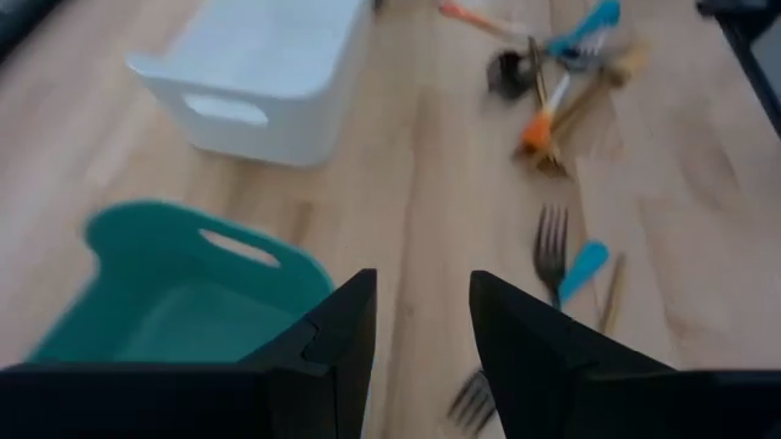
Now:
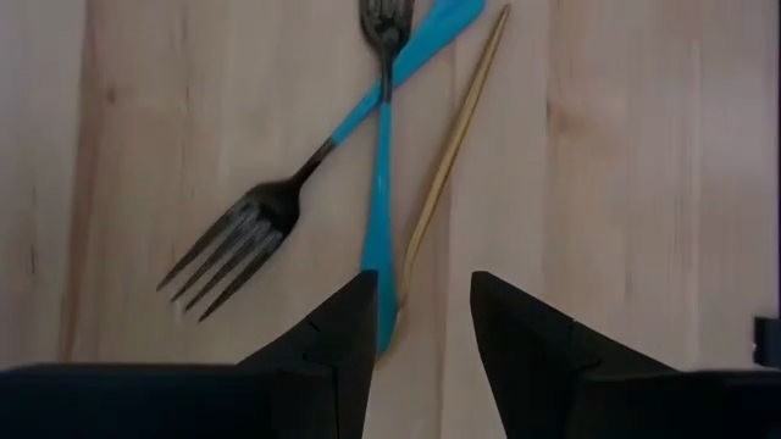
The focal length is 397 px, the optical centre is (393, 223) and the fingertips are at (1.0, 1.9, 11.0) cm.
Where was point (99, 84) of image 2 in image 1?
[403, 304]
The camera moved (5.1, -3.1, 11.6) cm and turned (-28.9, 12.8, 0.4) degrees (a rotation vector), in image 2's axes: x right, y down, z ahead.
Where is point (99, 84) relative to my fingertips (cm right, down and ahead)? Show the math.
In image 1: (403, 304)
Lens distortion: small
Without the rotation = (403, 304) rotated by (28.9, -12.8, -0.4) degrees = (310, 98)
Disparity in x = 310 - 99 = 211 px
Pixels from centre = 310 - 393 = -83 px
Depth = (focal length × move right - pixels from centre × move ahead) / disparity = (397 × 5.1 - (-83) × 11.6) / 211 = (2024.7 - (-962.8)) / 211 = 2987.5 / 211 = 14.2 cm
Right of the camera ≈ -10.7 cm
Down from the camera ≈ -5.0 cm
Offset = (right, down, depth) - fingertips = (-10.7, -5.0, 14.2) - (1.0, 1.9, 11.0) = (-11.7, -6.9, 3.2) cm
Between the fingers? no
